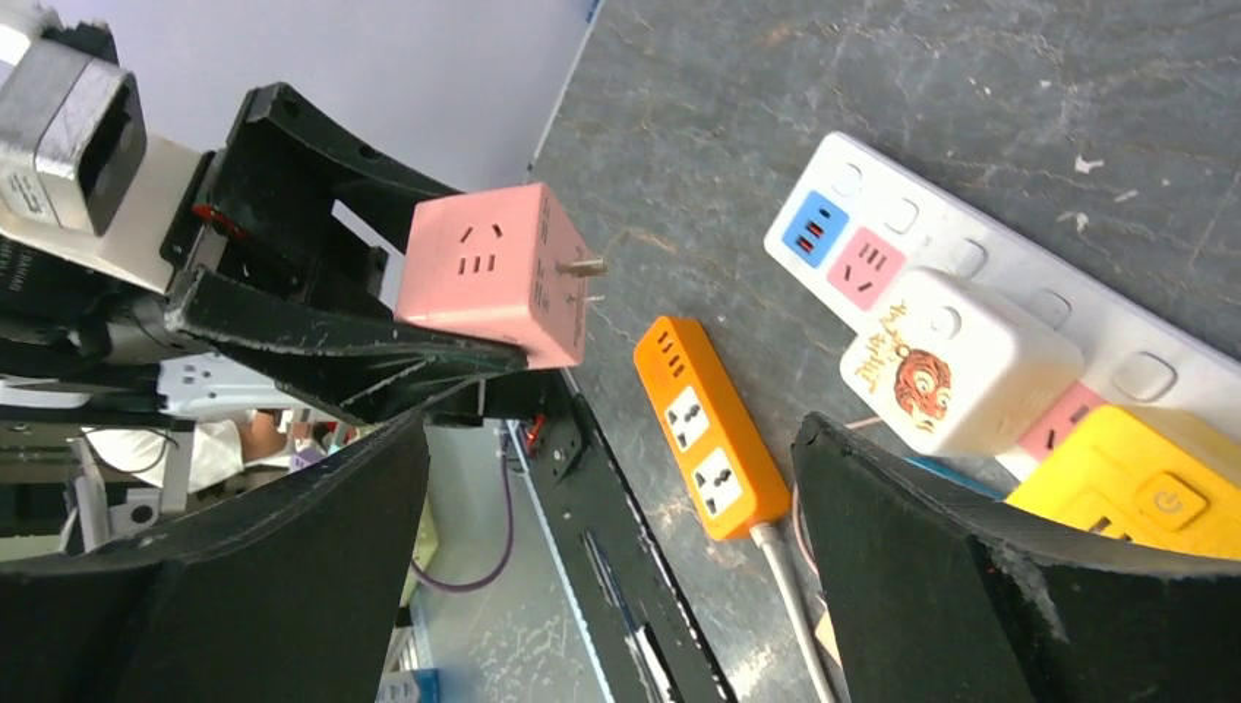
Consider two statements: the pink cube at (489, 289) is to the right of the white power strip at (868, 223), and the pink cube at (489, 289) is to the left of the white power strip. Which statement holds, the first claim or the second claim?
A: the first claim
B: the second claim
B: the second claim
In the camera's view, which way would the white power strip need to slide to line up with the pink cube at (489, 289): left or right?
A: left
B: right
A: left
